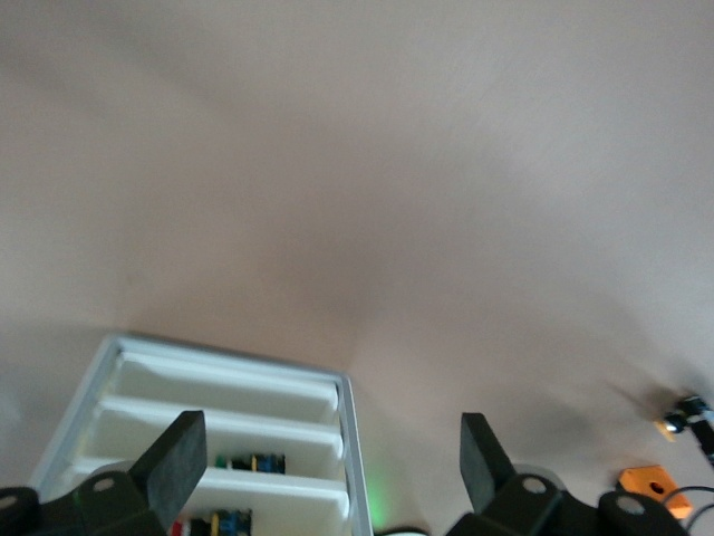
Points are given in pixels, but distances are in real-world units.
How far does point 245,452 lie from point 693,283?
57.8cm

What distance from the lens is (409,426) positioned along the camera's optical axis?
0.636 m

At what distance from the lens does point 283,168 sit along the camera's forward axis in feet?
1.310

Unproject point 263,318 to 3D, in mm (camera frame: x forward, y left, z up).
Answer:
(497, 111, -53)

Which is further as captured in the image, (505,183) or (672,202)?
(672,202)

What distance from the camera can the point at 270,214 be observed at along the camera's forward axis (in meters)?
0.424

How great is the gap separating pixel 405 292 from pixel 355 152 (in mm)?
173

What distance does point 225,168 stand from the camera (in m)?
0.394

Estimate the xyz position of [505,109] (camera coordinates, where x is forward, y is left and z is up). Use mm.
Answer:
(388, -131, 147)

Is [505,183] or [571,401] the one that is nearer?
[505,183]

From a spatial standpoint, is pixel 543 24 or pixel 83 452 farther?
pixel 83 452

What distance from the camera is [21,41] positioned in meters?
0.324

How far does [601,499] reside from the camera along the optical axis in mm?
101

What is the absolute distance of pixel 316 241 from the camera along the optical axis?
1.465ft

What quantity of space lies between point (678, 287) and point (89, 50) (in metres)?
0.666

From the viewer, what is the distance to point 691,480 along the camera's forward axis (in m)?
0.820

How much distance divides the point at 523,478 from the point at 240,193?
1.185 feet
